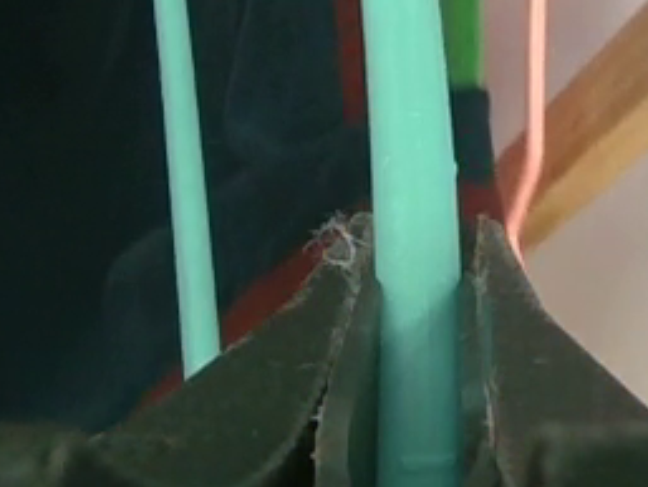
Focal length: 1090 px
Input: Does the gap between the lens and the spot at (150, 326) exceed 17 centimetres? (yes/no)
Output: yes
Input: Does the gap between the lens and the spot at (23, 397) exceed 24 centimetres? (yes/no)
Output: yes
Input: Does the gap between the lens and the spot at (616, 258) exceed 30 centimetres? (yes/no)
Output: yes
Input: Does the gap between the lens and the spot at (437, 122) exceed 6 centimetres? (yes/no)
Output: yes
Input: Does the gap between the lens and the spot at (329, 276) exceed 5.7 centimetres? (yes/no)
Output: yes
